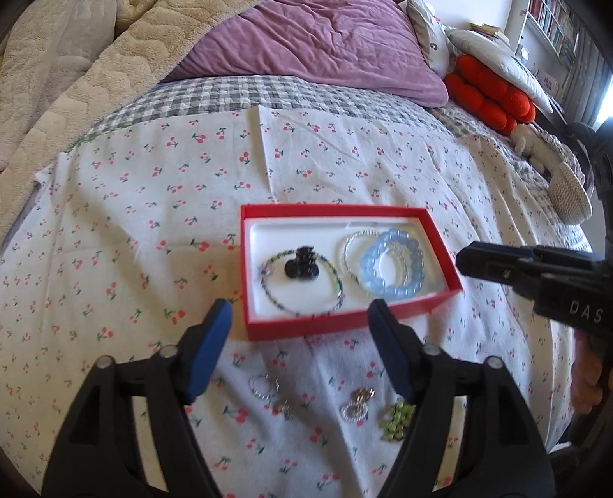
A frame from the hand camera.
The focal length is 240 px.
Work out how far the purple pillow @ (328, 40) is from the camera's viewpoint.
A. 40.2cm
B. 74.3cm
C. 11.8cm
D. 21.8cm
A
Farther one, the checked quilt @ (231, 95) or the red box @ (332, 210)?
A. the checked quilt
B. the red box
A
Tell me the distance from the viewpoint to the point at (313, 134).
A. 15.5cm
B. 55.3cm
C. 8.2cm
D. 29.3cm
D
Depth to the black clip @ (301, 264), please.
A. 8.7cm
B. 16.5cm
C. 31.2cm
B
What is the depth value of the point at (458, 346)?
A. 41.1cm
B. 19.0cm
B
